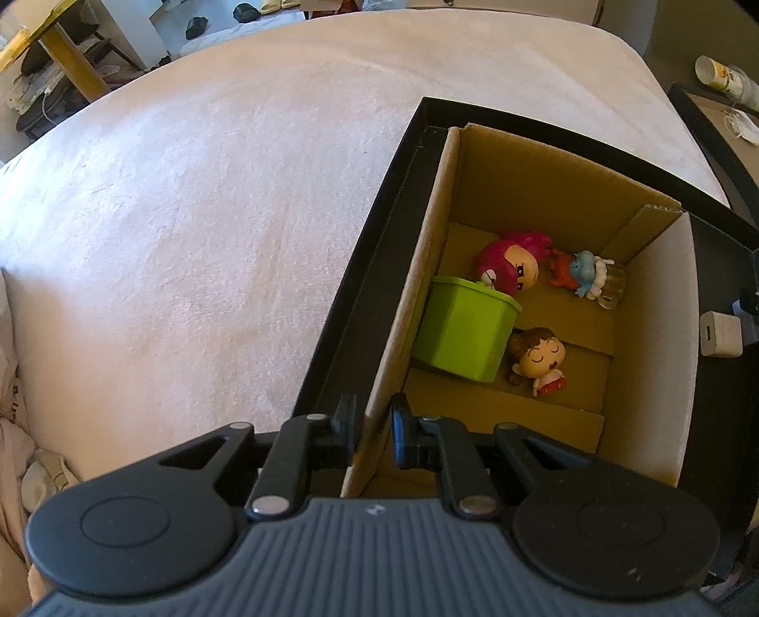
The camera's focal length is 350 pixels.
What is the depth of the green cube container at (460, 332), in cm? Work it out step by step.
True size ≈ 4.7 cm
Edges: (449, 372), (480, 282)
Size in the image = √((480 − 449)² + (372 − 282)²) = 95 px
Distance = focal length × true size ÷ size in the image = 350 × 4.7 ÷ 95 = 17.3 cm
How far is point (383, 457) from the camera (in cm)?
19.1
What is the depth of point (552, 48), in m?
0.30
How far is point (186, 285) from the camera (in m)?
0.26
